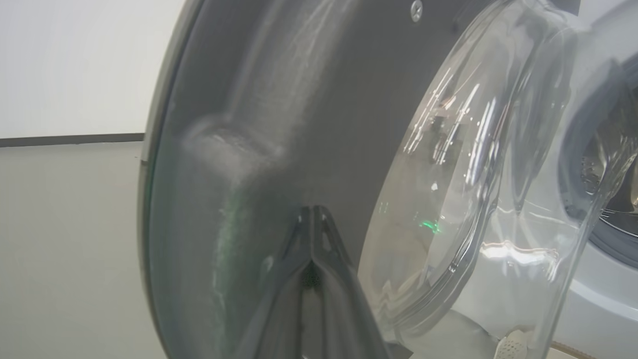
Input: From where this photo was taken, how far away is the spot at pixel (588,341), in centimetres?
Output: 45.1
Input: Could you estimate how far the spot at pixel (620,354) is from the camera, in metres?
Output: 0.427
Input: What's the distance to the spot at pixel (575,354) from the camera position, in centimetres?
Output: 44.7
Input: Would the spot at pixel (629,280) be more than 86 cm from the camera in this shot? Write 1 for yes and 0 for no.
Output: 0
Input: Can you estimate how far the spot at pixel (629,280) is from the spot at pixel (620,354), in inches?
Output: 5.7
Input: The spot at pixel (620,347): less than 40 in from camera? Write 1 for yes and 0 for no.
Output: 1
